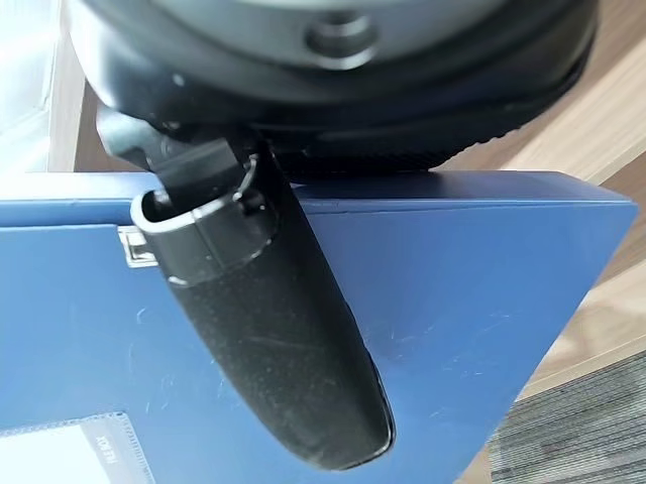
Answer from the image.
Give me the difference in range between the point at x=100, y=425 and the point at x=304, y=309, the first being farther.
~42 mm
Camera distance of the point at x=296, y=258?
~60 mm
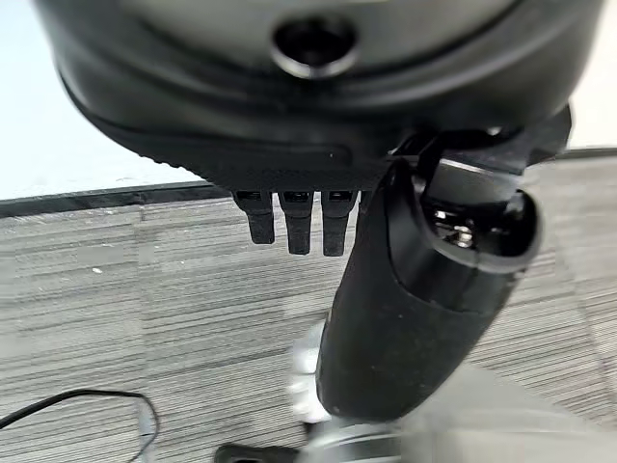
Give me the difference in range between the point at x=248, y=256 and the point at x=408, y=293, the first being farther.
~466 mm
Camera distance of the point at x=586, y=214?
~661 mm
